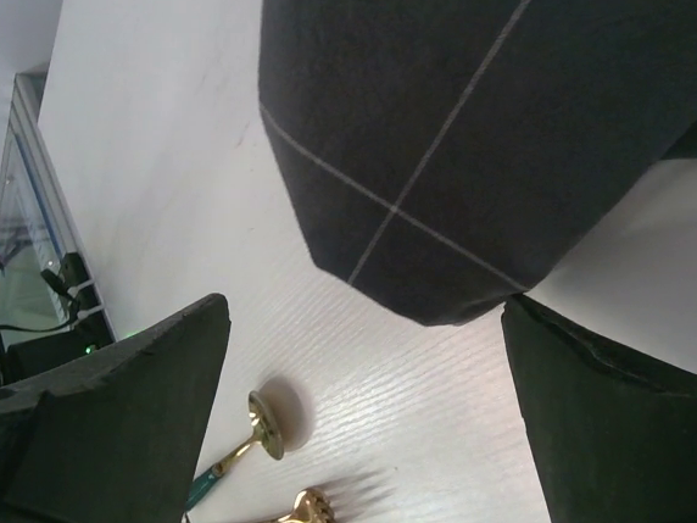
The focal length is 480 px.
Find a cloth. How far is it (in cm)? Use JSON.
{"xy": [462, 110], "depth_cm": 12.1}
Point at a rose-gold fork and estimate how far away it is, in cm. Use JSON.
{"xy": [313, 515], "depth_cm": 25.6}
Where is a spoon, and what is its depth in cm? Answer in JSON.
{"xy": [265, 424], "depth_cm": 25.7}
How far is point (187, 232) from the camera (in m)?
0.307
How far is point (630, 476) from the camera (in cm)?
7.8
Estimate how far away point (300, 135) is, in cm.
13.4
